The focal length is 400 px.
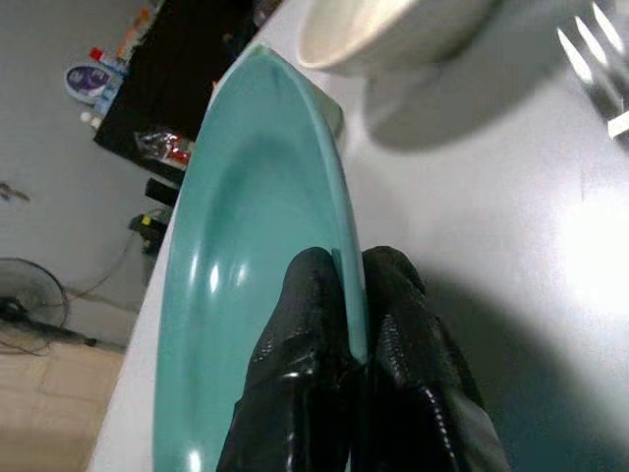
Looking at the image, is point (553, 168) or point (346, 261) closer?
point (346, 261)

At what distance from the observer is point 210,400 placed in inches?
8.00

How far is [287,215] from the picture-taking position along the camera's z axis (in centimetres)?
15.7

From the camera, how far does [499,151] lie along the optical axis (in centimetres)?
17.2

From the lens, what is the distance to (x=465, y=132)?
0.633ft

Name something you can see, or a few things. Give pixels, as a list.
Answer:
- fork (591, 50)

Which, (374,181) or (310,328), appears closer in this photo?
(310,328)

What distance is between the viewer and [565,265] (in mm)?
133

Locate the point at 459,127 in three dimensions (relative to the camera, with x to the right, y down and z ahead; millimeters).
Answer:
(73, -52, 197)

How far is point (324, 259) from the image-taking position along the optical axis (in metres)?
0.08

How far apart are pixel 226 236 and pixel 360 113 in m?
0.14

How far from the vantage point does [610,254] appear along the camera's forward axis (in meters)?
0.12

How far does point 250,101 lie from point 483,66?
12.3 cm

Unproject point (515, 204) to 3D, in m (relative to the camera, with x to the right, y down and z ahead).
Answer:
(0.079, -0.011, 0.156)

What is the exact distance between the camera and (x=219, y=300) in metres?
0.22

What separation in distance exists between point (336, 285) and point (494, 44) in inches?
7.21

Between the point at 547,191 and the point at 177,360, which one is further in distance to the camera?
the point at 177,360

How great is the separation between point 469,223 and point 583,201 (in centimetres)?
4.4
